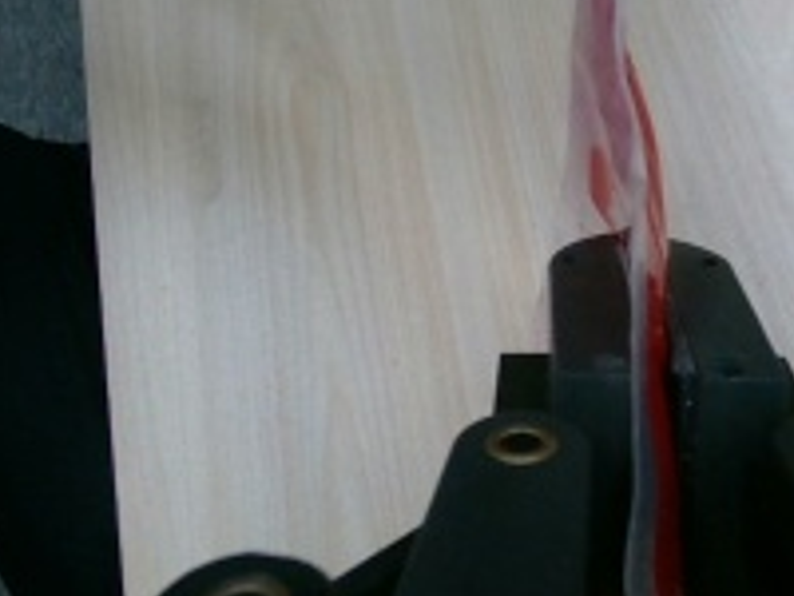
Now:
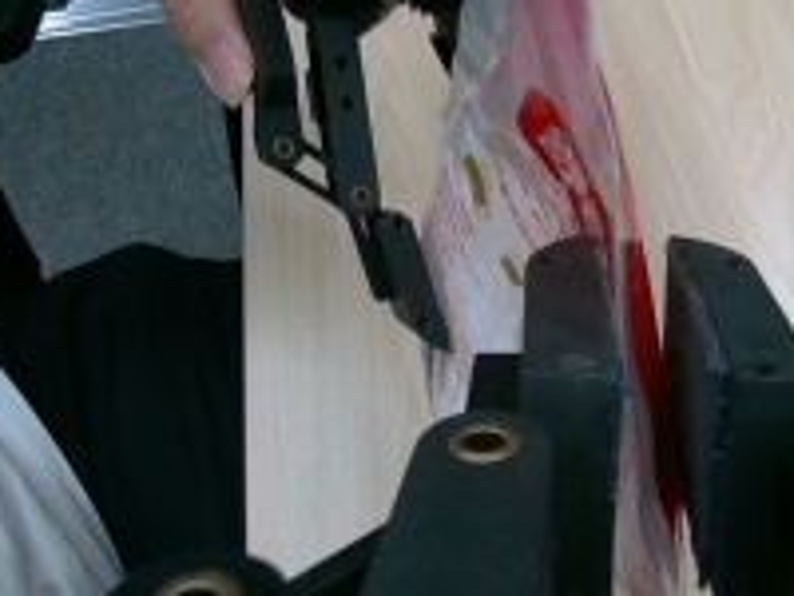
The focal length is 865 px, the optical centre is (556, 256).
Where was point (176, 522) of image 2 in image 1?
[58, 502]
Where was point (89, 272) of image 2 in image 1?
out of view
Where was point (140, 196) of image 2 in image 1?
[23, 1]
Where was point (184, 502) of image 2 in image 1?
[66, 477]
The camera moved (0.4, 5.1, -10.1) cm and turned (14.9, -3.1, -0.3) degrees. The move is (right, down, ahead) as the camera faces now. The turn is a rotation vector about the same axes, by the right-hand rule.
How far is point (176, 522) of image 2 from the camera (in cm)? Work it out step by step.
In image 1: (58, 502)
Lens distortion: small
With the camera's turn undone = (58, 502) rotated by (-14.9, 3.1, 0.3) degrees = (64, 755)
Shift in y = 755 - 522 = 233 px
Pixels from centre = 755 - 256 = 499 px
Depth = (focal length · move down - pixels from centre · move ahead) / shift = (865 · 5.1 - 499 · (-10.1)) / 233 = (4411.5 - (-5039.9)) / 233 = 9451.4 / 233 = 40.6 cm
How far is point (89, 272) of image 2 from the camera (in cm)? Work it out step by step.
In image 1: out of view, so can't triangulate
Depth by eye ≈ 48.1 cm
